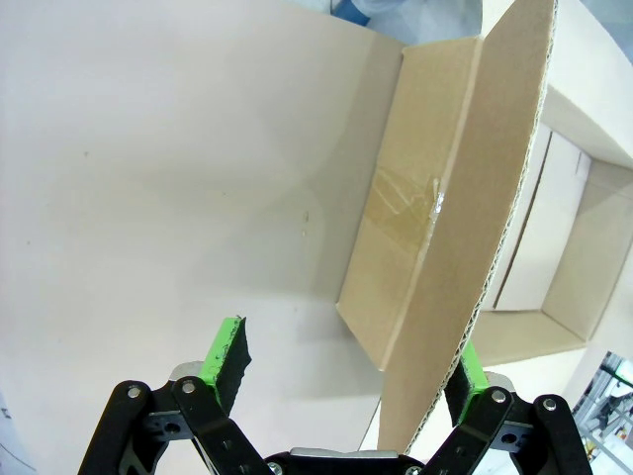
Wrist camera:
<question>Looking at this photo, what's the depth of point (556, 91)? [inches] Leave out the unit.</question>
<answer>9.1</answer>
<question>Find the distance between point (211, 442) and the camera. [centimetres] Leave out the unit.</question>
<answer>7.2</answer>
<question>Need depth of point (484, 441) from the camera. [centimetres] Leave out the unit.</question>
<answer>7.4</answer>
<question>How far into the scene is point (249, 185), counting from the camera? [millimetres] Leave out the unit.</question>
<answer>286</answer>
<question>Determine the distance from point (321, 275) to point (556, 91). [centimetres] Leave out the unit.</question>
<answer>26.9</answer>
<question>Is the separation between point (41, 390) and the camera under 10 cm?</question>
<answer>No.</answer>
